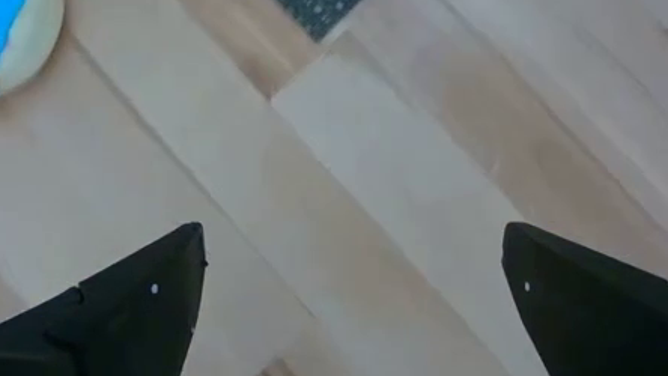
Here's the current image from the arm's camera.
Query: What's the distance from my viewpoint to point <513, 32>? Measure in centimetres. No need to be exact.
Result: 19
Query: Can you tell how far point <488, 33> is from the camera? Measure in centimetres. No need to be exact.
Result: 19
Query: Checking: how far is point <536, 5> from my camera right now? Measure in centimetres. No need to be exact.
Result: 19
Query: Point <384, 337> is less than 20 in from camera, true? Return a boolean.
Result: True
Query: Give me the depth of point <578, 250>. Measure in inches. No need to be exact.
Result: 4
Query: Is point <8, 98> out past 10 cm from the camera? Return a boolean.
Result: True
